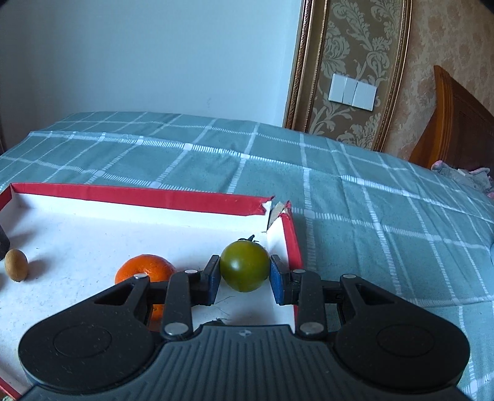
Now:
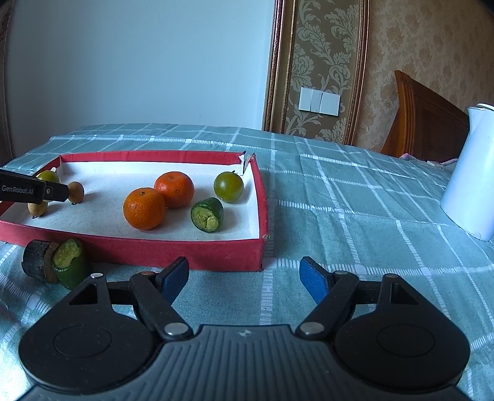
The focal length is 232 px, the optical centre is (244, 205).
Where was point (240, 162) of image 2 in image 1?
[264, 212]
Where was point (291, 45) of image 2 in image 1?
[325, 22]
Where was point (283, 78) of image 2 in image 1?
[313, 61]
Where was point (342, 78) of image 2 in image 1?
[380, 67]
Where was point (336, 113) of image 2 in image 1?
[370, 107]
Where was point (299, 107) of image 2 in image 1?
[329, 97]
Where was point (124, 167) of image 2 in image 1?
[86, 209]
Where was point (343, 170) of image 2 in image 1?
[396, 207]
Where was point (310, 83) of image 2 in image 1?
[344, 69]
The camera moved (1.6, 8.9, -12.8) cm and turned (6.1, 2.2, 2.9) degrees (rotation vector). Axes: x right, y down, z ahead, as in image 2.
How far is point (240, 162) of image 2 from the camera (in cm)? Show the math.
Match in image 1: (264, 212)
Lens distortion: small
Corrected for the turn = (264, 212) rotated by (-6.1, -2.2, -2.9) degrees = (256, 236)
Parallax in y = 236 - 162 = 74 px
Pixels from centre = 236 - 205 = 31 px
Depth = (focal length * move down - pixels from centre * move ahead) / parallax = (232 * 8.9 - 31 * (-12.8)) / 74 = (2064.8 - (-396.8)) / 74 = 2461.6 / 74 = 33.3 cm
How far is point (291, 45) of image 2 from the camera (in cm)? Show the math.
Match in image 1: (325, 22)
Lens distortion: too large to triangulate
Estimated depth ≈ 66.1 cm
